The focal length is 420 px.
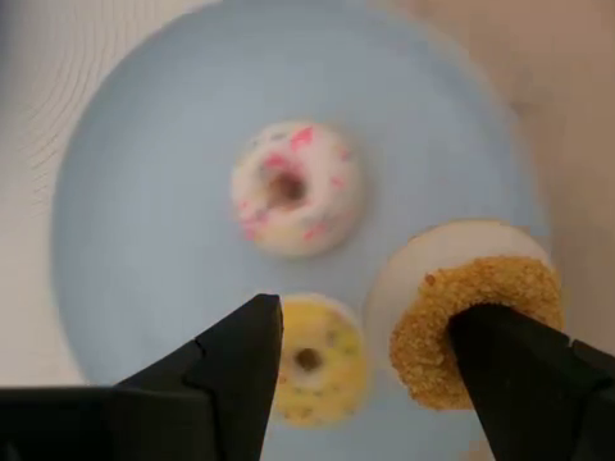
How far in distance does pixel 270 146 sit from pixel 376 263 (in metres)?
0.058

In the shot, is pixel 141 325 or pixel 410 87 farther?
pixel 141 325

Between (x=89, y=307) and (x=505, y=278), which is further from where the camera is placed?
(x=89, y=307)

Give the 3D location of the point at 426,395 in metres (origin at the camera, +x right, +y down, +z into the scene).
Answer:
(0.031, 0.043, 0.107)

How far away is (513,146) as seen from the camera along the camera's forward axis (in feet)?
0.463

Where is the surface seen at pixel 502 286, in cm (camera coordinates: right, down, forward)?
(4.4, 1.3, 9.1)

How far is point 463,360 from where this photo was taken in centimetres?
9.5

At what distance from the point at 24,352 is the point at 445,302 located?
0.213 metres

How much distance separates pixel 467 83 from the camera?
0.146 meters

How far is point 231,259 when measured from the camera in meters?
0.169

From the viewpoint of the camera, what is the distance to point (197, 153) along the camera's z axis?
6.79 inches

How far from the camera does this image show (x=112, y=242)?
187mm

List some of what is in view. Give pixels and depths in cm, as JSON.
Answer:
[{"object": "orange crumb donut", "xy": [428, 331], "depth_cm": 9.7}, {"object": "pink-sprinkled donut", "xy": [287, 188], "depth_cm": 15.0}]

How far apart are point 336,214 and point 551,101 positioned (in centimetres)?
8.3

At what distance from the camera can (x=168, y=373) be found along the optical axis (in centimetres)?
6.3

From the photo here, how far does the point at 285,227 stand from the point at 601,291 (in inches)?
4.30

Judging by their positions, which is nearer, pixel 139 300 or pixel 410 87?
pixel 410 87

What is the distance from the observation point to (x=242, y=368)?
7.1 centimetres
